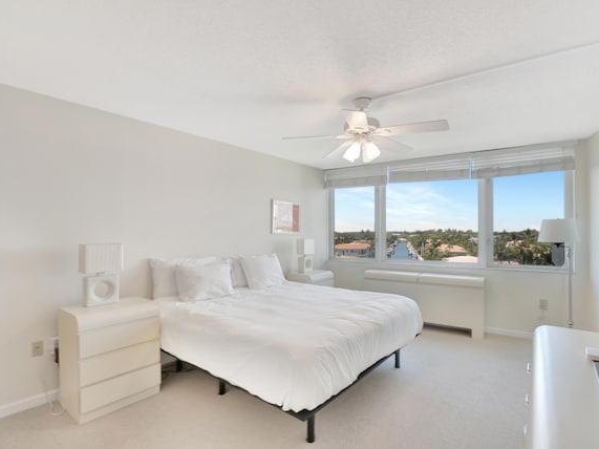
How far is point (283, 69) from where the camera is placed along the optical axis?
7.08 ft

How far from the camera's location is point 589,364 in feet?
5.18

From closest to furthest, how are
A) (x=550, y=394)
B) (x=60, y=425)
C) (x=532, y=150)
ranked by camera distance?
(x=550, y=394), (x=60, y=425), (x=532, y=150)

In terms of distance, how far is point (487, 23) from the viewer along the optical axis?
1628 mm

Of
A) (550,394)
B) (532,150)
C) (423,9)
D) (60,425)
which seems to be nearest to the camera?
(550,394)

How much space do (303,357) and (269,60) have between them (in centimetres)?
183

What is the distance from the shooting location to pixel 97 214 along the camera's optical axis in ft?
9.67

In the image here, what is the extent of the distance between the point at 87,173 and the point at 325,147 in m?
2.61

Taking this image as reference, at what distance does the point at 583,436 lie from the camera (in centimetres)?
102

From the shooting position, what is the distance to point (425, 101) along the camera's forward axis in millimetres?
2630

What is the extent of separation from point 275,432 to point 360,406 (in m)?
0.71

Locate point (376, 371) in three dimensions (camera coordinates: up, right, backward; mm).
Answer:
(-1433, 746, -3135)

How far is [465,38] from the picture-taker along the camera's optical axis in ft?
5.76

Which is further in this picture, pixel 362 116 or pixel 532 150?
pixel 532 150

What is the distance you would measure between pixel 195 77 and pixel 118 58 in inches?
18.6

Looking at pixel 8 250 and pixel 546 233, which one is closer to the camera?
pixel 8 250

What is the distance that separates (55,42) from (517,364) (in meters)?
4.61

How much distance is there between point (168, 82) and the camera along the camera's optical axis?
239 centimetres

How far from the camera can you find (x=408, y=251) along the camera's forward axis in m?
5.18

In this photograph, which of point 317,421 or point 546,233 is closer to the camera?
point 317,421

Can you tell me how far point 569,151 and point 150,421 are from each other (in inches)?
202

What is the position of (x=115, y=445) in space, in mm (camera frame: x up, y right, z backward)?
(-1399, -1161, -2074)

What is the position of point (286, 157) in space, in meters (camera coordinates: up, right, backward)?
(1.01, -0.19, -4.91)
